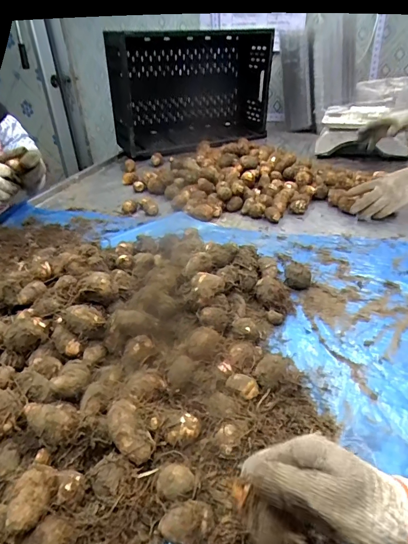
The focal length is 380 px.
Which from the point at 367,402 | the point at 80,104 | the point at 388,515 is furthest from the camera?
the point at 80,104

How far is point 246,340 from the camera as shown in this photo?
514 mm

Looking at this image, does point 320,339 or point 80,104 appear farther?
point 80,104

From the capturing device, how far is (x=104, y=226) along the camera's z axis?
3.034 ft

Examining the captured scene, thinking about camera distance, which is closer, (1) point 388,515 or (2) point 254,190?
(1) point 388,515

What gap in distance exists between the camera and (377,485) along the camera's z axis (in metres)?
0.26

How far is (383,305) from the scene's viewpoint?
60.6 centimetres

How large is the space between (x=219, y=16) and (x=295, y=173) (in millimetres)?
1124

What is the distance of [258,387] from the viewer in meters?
0.45

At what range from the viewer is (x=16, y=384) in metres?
0.43

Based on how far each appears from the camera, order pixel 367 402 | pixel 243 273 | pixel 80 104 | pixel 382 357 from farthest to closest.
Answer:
pixel 80 104 > pixel 243 273 > pixel 382 357 > pixel 367 402

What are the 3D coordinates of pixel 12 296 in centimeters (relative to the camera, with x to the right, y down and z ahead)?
(-30.9, 4.0, 61.5)

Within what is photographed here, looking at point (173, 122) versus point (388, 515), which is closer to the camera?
point (388, 515)

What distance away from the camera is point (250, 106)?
1481 mm

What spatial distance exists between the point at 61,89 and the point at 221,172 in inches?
55.93

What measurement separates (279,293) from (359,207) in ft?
1.22

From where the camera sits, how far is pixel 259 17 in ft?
5.09

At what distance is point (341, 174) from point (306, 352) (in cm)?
56.2

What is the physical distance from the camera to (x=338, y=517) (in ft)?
0.80

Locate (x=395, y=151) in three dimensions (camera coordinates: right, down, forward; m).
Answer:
(0.529, -0.332, 1.055)

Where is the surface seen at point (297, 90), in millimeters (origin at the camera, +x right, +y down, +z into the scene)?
(343, -665, 1399)

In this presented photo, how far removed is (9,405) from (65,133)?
2001mm

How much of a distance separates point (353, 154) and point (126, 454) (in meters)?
1.07
